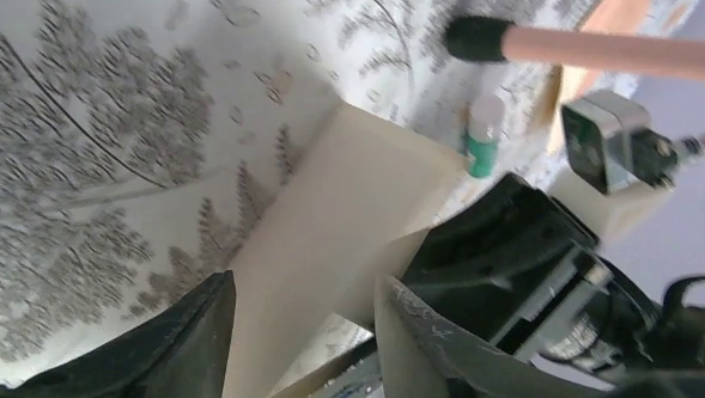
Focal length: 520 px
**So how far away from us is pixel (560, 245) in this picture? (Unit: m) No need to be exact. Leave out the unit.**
0.24

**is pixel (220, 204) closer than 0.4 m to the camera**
Yes

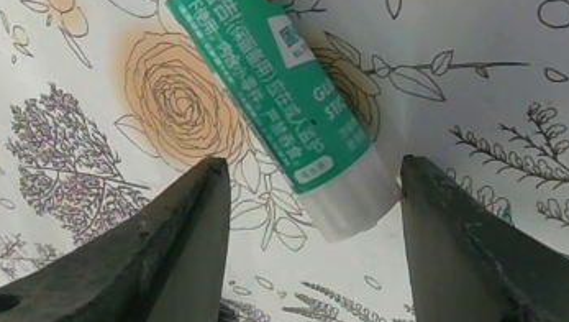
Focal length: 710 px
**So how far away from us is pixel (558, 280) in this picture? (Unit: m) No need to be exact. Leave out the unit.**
0.08

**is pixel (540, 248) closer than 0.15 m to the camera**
Yes

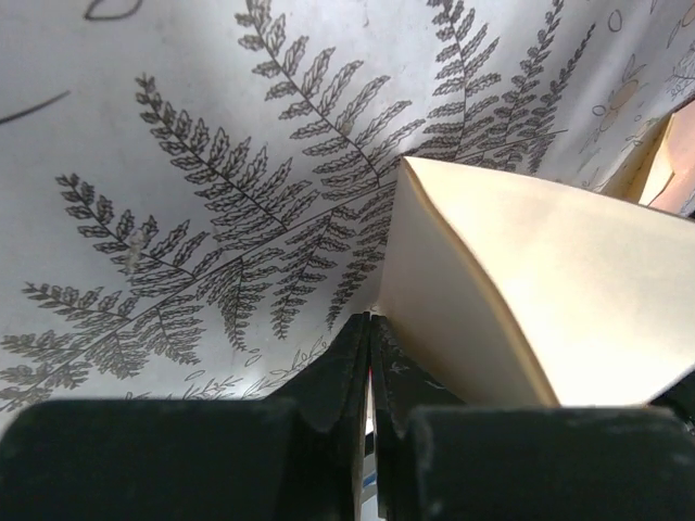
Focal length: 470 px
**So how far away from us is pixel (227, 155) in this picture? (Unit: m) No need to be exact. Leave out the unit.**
0.08

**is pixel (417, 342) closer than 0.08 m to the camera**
No

